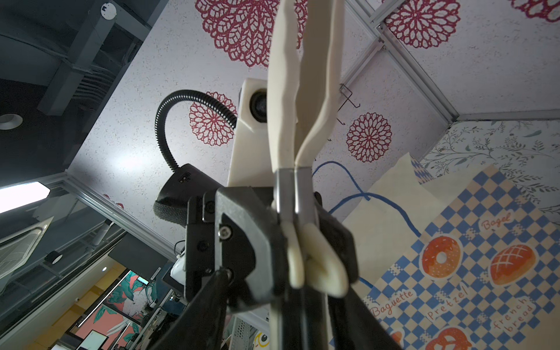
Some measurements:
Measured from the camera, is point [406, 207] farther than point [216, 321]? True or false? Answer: true
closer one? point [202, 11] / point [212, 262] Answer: point [212, 262]
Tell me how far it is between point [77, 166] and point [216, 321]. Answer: 90.3cm
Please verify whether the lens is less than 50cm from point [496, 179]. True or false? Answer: true
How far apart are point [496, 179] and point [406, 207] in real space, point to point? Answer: 8.8cm
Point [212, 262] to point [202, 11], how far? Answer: 72.8cm
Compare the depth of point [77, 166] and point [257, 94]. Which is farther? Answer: point [77, 166]
